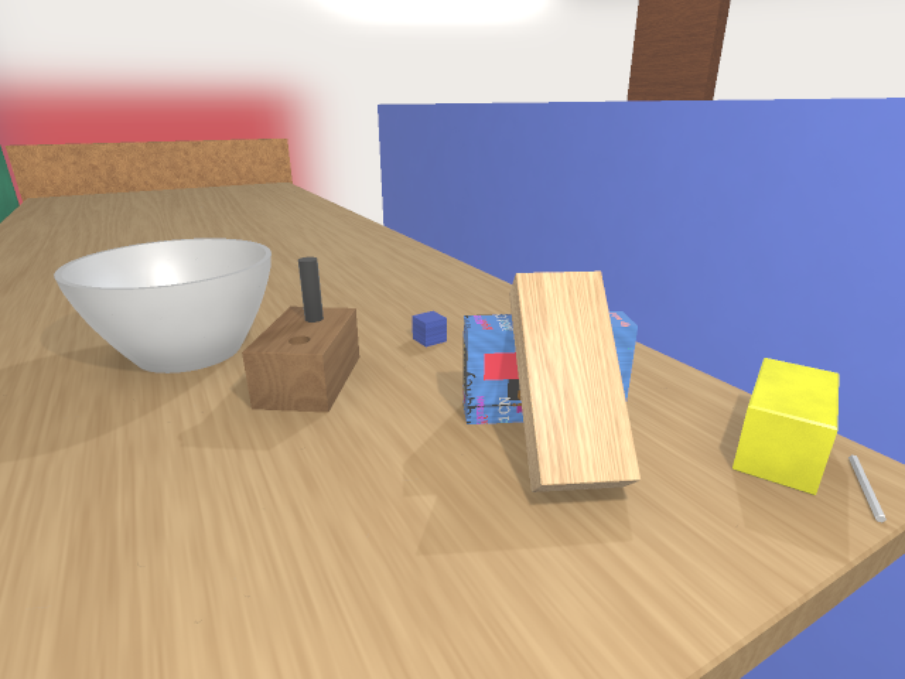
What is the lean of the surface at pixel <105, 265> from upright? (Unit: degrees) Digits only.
13

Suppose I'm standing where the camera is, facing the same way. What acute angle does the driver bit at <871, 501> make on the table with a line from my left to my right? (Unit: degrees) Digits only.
68

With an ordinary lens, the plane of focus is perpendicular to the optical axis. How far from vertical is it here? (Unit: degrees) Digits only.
23

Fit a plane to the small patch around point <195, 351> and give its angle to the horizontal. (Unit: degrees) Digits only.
60

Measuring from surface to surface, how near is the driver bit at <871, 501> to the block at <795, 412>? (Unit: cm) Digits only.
1.6

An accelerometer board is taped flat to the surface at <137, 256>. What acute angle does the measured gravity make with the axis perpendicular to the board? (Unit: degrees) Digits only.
78

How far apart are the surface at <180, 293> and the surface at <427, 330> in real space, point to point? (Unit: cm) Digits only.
21.7

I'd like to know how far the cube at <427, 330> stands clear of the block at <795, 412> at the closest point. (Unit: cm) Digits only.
27.3

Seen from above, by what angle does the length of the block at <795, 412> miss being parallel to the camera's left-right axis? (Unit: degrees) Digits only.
56

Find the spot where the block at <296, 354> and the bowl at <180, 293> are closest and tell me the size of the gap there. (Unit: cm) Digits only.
2.9

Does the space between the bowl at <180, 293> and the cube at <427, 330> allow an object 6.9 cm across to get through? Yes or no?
yes

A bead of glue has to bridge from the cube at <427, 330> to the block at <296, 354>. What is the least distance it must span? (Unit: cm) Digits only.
6.4

